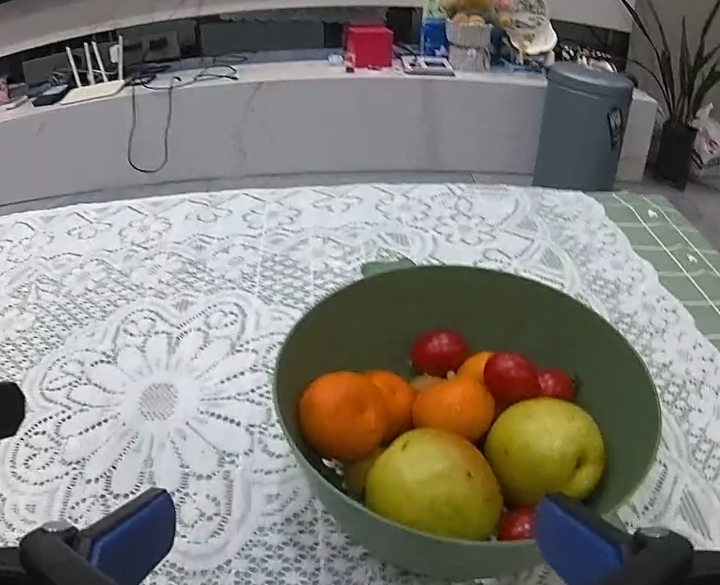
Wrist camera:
Distance of the green bowl at x=628, y=375 from the lens?
(1) 11.0 inches (2) 20.4 inches
1
Next, the distance between the surface at x=504, y=16 and the green bowl at x=628, y=375.
(1) 37.3 inches (2) 12.5 inches (3) 21.6 inches (4) 64.4 inches
4
What depth does the camera see the surface at x=251, y=281 at?
(1) 83.8 inches (2) 30.9 inches (3) 18.8 inches (4) 50.9 inches
3
How far does the surface at x=238, y=86 sit from the surface at x=226, y=454?
(1) 55.3 inches (2) 26.7 inches
1
From where this photo was taken, how far away is the surface at x=20, y=34?
(1) 60.5 inches (2) 96.9 inches
1
Is the surface at x=504, y=16 in front of the surface at x=226, y=454, as seen from the camera?
(1) No (2) Yes
1
Which is more close to camera, the surface at x=591, y=277 or the surface at x=549, y=203?
(1) the surface at x=549, y=203 (2) the surface at x=591, y=277
2
Is the surface at x=238, y=86 nearer than 40 inches to the camera or not?
(1) No (2) Yes
1
